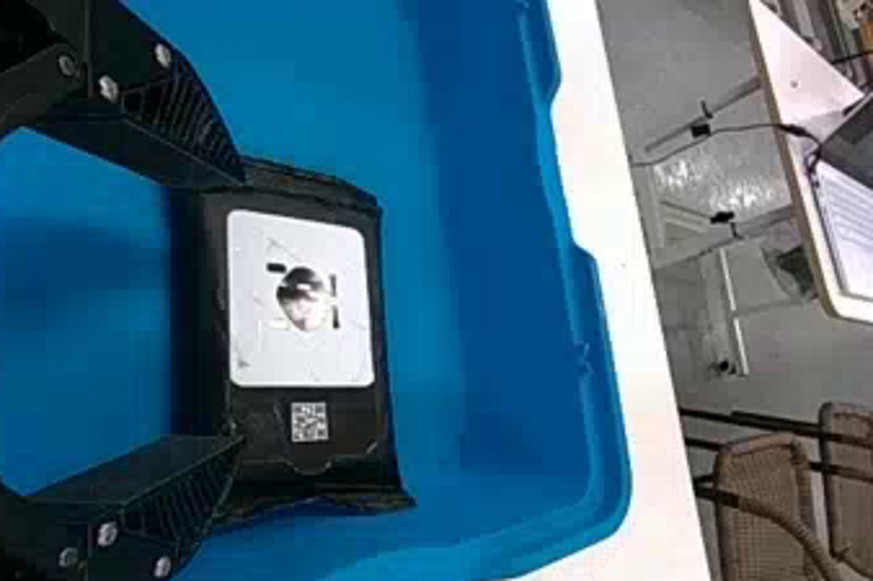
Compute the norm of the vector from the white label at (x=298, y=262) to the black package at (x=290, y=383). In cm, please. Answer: I get 4.6 centimetres.
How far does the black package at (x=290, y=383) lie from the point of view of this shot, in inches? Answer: Its depth is about 7.9 inches.
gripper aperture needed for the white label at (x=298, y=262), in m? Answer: Roughly 0.053 metres.
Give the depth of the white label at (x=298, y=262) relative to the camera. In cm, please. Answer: About 21.4 centimetres.
